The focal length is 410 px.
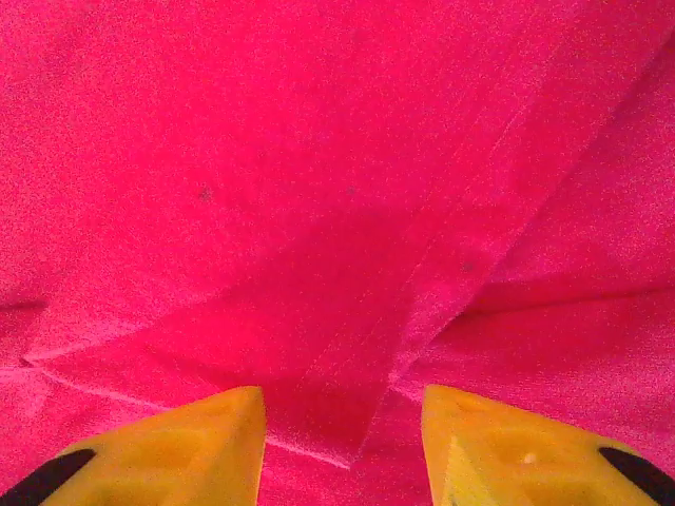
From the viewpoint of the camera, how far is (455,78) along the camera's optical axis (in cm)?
9.1

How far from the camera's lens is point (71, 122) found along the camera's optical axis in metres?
0.114

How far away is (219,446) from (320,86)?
78mm

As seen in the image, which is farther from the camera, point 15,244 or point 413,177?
point 15,244

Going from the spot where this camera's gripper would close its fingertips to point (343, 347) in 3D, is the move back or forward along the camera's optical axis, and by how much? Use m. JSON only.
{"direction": "forward", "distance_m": 0.021}

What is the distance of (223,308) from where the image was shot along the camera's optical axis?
0.388 feet

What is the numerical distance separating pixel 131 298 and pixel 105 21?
7.3 centimetres

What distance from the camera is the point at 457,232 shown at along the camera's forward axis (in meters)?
0.100

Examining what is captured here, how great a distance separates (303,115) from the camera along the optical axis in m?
0.100

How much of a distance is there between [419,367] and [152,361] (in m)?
0.079

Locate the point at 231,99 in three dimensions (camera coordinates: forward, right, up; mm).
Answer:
(102, -27, 37)

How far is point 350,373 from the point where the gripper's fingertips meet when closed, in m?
0.022

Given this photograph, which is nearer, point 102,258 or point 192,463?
point 192,463

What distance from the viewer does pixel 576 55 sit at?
8.4 centimetres

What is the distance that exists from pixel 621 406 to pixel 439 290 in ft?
0.186

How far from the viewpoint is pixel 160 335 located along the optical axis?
4.83 inches

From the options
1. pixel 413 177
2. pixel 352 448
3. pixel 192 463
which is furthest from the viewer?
pixel 352 448

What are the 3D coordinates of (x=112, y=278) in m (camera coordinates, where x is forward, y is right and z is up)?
(0.117, -0.066, -0.008)

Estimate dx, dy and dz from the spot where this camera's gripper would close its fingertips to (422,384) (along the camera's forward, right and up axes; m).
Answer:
(0.021, 0.022, -0.002)

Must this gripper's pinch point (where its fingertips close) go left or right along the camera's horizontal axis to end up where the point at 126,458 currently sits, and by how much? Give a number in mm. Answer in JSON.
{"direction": "left", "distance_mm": 34}

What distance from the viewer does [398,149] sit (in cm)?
9.8

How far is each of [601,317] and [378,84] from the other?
0.077m

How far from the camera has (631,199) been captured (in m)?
0.092

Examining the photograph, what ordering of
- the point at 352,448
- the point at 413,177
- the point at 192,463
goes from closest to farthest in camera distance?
1. the point at 192,463
2. the point at 413,177
3. the point at 352,448

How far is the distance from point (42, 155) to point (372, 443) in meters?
0.130

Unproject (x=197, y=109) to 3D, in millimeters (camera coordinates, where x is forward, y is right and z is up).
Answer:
(105, -37, 36)
